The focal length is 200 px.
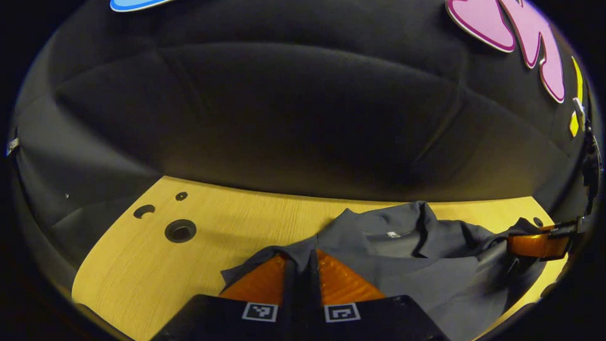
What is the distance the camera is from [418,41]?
0.403 feet

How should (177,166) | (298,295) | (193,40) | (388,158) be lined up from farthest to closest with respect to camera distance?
(177,166), (388,158), (193,40), (298,295)

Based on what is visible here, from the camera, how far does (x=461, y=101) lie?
6.27 inches

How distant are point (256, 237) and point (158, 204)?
204 millimetres

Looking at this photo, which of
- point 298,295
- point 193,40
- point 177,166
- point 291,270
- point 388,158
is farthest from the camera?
point 177,166

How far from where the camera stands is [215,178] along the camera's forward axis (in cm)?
31.4

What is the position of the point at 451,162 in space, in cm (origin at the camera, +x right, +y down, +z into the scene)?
(22.0, -1.1, 23.6)

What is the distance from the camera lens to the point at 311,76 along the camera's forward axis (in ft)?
0.548

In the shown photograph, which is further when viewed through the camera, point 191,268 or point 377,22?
point 191,268

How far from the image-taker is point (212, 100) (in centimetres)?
19.2

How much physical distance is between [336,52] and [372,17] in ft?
0.173

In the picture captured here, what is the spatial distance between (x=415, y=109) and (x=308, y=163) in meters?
0.152

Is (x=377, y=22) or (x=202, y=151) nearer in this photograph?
(x=377, y=22)

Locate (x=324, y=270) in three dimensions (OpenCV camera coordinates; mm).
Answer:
(13, 74, 114)

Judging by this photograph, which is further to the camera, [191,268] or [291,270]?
[191,268]

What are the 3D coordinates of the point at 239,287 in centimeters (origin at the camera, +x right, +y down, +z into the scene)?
(-3.6, 7.5, 9.0)

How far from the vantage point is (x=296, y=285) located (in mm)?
96

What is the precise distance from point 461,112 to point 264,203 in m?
0.327

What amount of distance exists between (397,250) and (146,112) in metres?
0.425

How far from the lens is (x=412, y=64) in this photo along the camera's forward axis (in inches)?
5.61

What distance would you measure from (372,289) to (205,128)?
0.820 ft

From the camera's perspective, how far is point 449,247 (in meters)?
0.239

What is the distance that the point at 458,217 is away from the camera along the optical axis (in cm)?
30.6
